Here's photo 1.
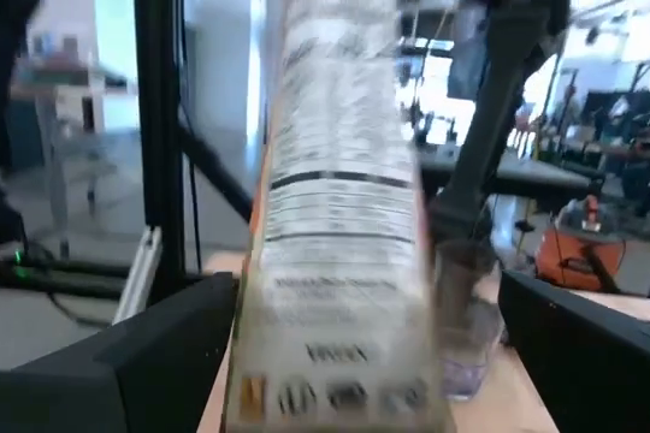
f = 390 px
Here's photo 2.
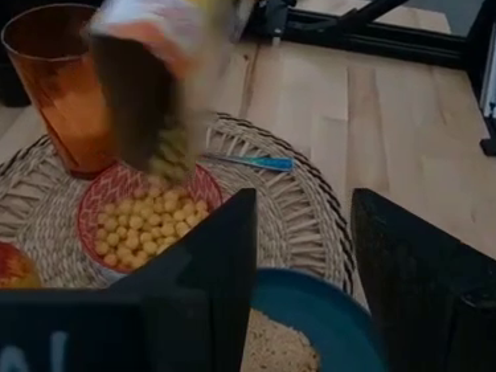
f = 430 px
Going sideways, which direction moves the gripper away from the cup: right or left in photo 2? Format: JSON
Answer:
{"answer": "right"}
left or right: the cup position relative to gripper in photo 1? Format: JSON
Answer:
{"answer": "right"}
